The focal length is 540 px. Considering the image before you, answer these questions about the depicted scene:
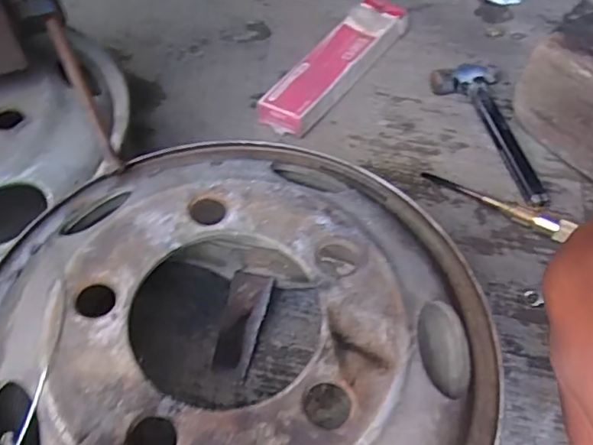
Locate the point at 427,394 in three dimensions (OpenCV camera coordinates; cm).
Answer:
(9.5, 12.5, 40.0)

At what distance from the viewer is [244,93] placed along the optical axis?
923mm

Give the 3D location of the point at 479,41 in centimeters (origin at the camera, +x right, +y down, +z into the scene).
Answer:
(32.8, -32.4, 99.1)

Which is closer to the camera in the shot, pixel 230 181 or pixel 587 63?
pixel 230 181

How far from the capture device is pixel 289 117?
81.3cm

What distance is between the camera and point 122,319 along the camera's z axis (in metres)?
0.42

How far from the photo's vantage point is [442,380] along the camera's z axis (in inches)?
18.96

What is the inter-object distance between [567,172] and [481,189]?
134 millimetres

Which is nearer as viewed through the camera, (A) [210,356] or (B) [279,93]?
(A) [210,356]

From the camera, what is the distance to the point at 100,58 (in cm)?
68.2

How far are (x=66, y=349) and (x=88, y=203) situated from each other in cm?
18.3

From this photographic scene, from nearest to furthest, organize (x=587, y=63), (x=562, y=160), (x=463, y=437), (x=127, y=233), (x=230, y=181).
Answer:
(x=463, y=437) < (x=127, y=233) < (x=230, y=181) < (x=587, y=63) < (x=562, y=160)

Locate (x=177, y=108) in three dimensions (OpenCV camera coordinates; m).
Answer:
(-0.190, -0.181, 0.862)

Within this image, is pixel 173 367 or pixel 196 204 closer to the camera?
pixel 196 204

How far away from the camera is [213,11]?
1.02 m

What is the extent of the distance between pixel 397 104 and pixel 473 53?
0.651 ft

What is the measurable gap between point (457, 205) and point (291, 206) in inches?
13.99

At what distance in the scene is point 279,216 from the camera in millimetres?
480

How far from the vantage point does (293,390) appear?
1.267ft

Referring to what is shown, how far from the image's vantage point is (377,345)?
40.9cm

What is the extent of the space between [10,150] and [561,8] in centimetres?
102.6

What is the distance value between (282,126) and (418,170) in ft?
0.70

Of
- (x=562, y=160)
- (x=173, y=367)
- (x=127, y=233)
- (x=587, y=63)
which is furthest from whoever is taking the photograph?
(x=562, y=160)
